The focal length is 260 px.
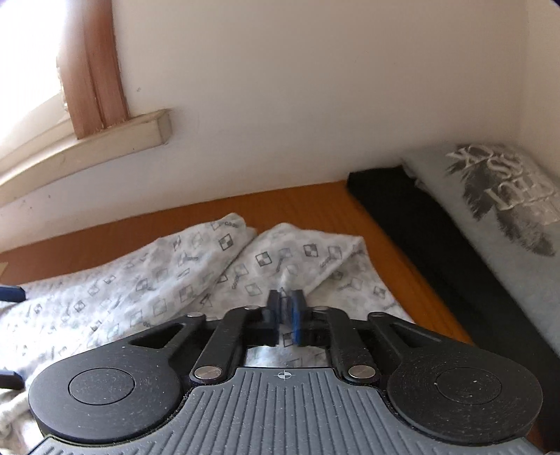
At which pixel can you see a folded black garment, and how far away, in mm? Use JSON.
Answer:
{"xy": [419, 224], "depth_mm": 212}

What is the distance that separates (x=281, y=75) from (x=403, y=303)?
0.228 metres

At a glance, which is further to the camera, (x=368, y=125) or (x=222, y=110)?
(x=368, y=125)

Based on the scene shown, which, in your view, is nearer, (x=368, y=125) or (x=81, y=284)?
(x=81, y=284)

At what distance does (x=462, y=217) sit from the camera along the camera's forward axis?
193 millimetres

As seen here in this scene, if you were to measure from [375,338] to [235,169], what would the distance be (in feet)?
0.784

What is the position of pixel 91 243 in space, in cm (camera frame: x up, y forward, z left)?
(-0.9, 24.5, 22.6)

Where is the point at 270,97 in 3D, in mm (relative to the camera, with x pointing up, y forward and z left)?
(136, 233, 16)

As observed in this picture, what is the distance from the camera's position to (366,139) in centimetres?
27.9

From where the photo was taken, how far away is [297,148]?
0.893 ft

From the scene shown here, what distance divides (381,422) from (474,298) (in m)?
0.152

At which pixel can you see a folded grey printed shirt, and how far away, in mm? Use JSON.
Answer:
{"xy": [496, 209], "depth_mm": 185}

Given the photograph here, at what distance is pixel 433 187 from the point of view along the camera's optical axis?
229 millimetres

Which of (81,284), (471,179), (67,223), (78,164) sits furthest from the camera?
(67,223)

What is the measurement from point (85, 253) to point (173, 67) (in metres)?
0.217

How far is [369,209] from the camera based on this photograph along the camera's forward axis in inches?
9.88

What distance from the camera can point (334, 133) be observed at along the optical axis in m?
0.269

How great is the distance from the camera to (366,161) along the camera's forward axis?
0.296 metres

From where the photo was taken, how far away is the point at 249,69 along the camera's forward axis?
0.211 m
